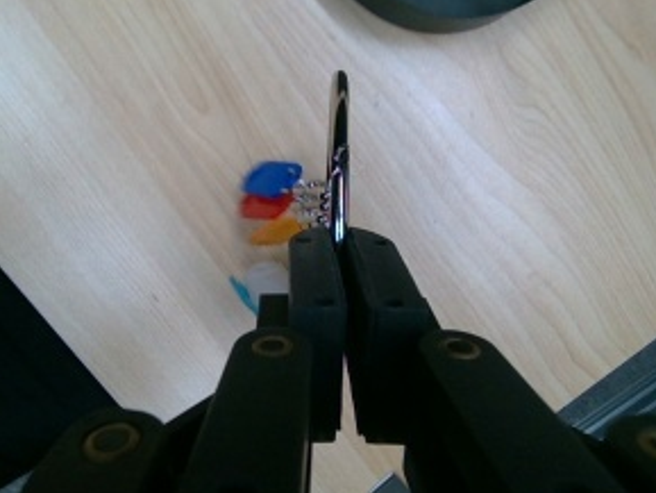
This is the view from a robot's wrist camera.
### Which one is more distant from the lens: the spot at x=527, y=396 or the spot at x=273, y=96?
the spot at x=273, y=96

### Find the depth of the tags near x=271, y=203. A rough figure will do.
around 263 millimeters

### depth of the spot at x=105, y=316
A rough figure will do.
around 261 millimeters

### i need the depth for the spot at x=262, y=114
A rough figure will do.
around 262 millimeters

### Find the depth of the spot at x=101, y=251. A rough figure will do.
around 256 millimeters

